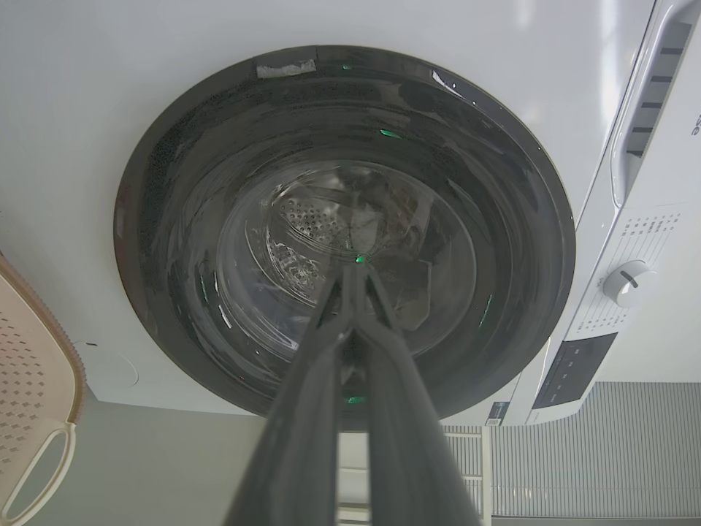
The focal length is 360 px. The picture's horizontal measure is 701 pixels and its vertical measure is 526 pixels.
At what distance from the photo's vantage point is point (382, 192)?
404mm

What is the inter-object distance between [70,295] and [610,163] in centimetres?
70.6

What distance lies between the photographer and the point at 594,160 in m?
0.35

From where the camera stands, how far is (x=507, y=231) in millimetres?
369

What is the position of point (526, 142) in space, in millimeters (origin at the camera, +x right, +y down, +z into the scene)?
(158, -108, 310)

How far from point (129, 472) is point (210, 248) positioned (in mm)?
660

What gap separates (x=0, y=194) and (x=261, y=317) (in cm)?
35.2

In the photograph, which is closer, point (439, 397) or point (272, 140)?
point (272, 140)

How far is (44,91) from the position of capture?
1.133ft

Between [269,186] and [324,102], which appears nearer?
[324,102]

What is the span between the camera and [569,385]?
23.22 inches

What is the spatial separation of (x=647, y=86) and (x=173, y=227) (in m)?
0.50

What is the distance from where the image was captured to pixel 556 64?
0.959ft

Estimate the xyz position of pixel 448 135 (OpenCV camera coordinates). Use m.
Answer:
(0.088, -0.114, 0.314)

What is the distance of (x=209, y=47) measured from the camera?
30.7 cm

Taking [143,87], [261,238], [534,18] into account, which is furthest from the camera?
[261,238]

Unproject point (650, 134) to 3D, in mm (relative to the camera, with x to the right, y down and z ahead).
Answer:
(303, -130, 338)

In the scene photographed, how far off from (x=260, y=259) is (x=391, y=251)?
174 mm

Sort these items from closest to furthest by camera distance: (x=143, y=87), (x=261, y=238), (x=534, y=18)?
(x=534, y=18) < (x=143, y=87) < (x=261, y=238)

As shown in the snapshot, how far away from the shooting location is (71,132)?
1.203 ft

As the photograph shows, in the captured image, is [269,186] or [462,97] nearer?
[462,97]

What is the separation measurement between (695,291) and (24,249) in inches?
39.33

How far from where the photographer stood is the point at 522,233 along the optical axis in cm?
36.5
